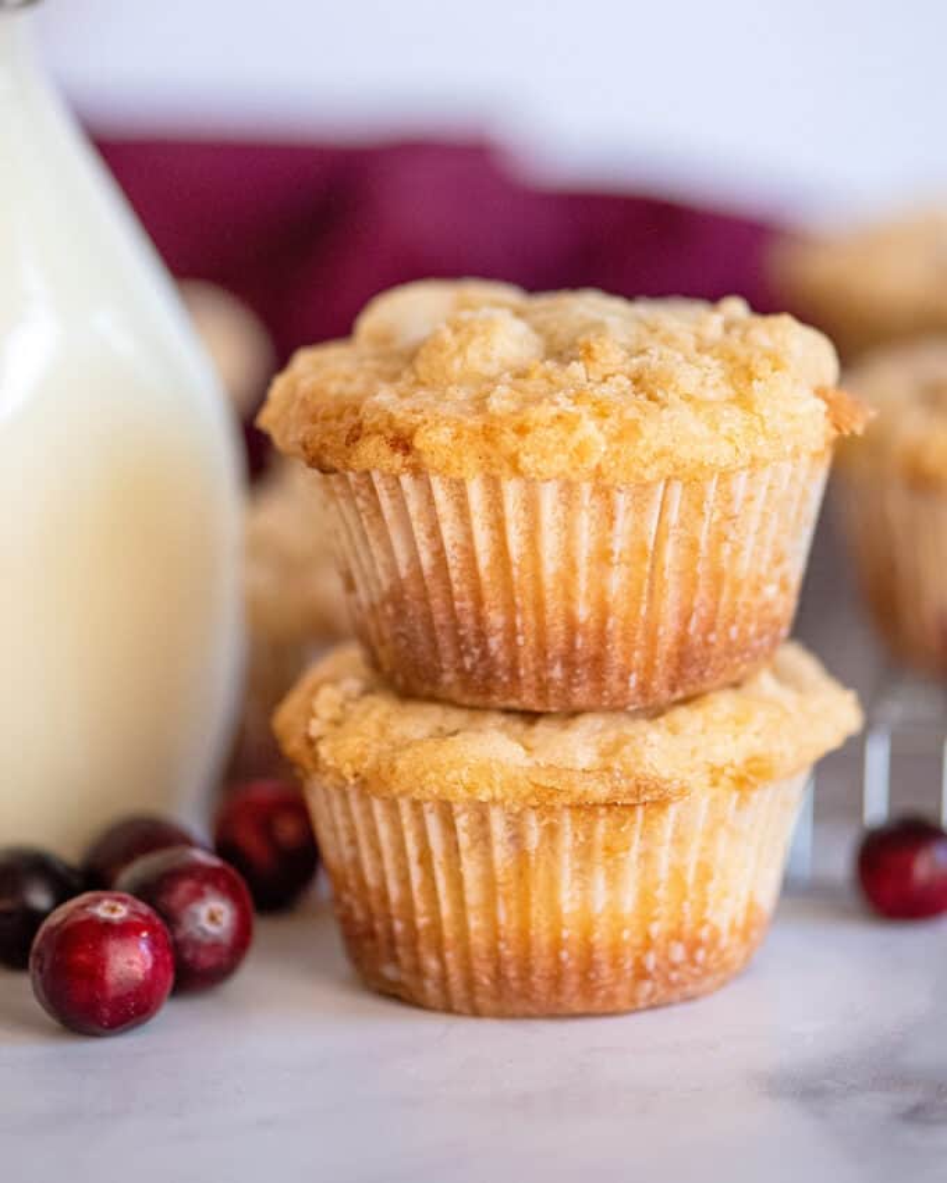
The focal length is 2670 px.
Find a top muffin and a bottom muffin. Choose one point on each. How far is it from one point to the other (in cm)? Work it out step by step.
Top muffin: pixel (556, 388), depth ≈ 34.0 cm
Bottom muffin: pixel (557, 837), depth ≈ 35.1 cm
Difference in the image plane ≈ 5.8 cm
Depth difference = 35.1 - 34.0 = 1.1 cm
Distance = √(difference in the image plane² + depth difference²) = √(5.8² + 1.1²) = 5.9 cm
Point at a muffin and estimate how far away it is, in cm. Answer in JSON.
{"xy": [566, 486], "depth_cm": 34.1}
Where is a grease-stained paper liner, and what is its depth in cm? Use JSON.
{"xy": [575, 582], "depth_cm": 35.0}
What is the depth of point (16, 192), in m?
0.393
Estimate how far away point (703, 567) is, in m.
0.353
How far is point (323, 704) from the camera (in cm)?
36.5
